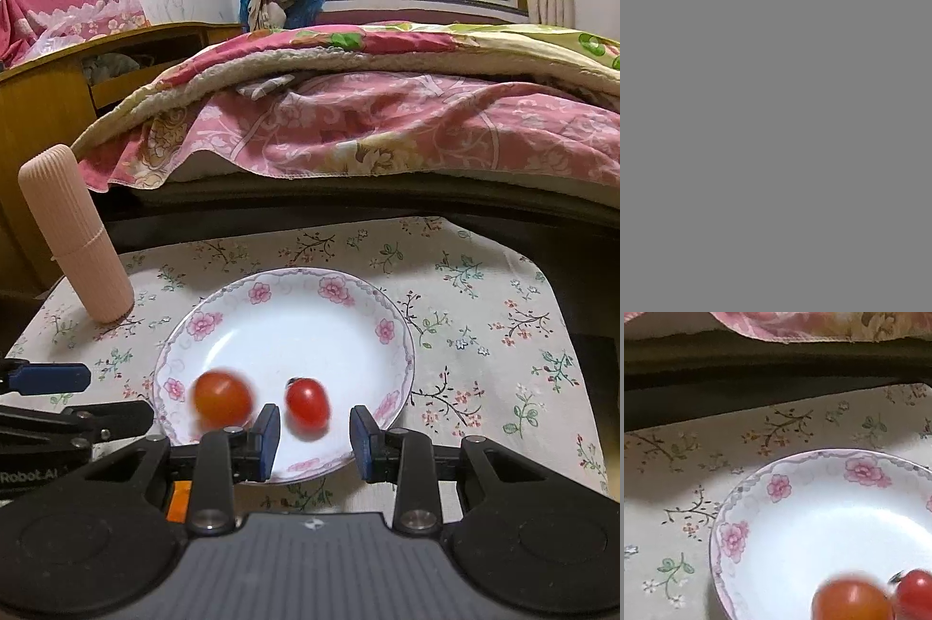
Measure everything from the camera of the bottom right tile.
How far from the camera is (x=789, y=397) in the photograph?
1.211 ft

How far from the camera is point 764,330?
1.032 feet

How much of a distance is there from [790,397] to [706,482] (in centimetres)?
10.2

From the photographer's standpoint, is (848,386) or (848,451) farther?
(848,386)

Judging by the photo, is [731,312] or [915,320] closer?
[731,312]

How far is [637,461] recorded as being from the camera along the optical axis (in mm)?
343

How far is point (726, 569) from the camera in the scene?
0.781 ft

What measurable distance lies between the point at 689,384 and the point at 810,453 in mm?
110

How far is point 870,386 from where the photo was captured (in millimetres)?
381

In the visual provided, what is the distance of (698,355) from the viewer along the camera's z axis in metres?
0.344

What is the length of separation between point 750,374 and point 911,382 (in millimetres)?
146

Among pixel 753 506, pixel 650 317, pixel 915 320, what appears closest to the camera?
pixel 753 506

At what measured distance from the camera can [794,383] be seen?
363 millimetres

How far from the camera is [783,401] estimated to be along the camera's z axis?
0.369 metres

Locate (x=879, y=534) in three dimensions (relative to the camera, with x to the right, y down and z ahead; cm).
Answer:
(6.8, 4.5, 29.2)

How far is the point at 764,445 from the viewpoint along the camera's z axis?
0.367 metres

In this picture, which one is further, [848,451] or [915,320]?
[915,320]

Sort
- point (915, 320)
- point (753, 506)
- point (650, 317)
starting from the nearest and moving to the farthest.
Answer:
point (753, 506), point (650, 317), point (915, 320)

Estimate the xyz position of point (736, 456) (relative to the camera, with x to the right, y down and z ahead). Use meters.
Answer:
(-0.033, -0.008, 0.357)

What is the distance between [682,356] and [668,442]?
7.0 cm

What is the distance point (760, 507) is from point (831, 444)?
118 mm

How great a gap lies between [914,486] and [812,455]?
76 mm

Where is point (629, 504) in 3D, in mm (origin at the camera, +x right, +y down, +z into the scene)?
(-107, 25, 308)
